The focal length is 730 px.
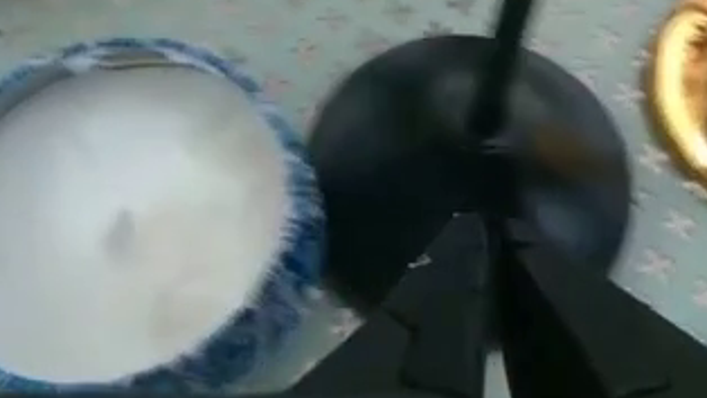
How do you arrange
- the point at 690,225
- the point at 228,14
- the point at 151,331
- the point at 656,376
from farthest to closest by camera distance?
1. the point at 228,14
2. the point at 690,225
3. the point at 151,331
4. the point at 656,376

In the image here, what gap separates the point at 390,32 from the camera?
0.169 m

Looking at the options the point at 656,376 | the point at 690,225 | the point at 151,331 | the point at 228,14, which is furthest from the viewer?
the point at 228,14

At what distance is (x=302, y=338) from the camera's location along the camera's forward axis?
0.143 meters

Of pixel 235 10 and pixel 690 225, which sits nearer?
pixel 690 225

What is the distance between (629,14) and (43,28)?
13.8 centimetres

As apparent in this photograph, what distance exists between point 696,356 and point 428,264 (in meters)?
0.032

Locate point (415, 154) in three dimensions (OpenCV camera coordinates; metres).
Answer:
(0.012, -0.009, 0.138)

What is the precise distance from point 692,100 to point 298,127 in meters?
0.087

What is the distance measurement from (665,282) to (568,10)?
0.069 metres

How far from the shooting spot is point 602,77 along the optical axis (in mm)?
164

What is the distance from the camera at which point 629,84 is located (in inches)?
6.42

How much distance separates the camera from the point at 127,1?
0.172m

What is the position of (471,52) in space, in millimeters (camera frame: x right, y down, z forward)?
(25, -31, 149)

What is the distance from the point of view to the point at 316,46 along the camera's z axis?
16.8cm

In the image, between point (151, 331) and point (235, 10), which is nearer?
point (151, 331)

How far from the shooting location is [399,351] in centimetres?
6.7

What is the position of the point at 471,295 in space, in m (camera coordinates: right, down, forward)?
(0.013, 0.010, 0.078)

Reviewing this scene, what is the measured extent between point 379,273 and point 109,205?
49 millimetres

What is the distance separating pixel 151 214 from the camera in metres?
0.124

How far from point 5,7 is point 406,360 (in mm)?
147

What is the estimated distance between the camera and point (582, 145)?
143 millimetres

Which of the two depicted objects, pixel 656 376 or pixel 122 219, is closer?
pixel 656 376
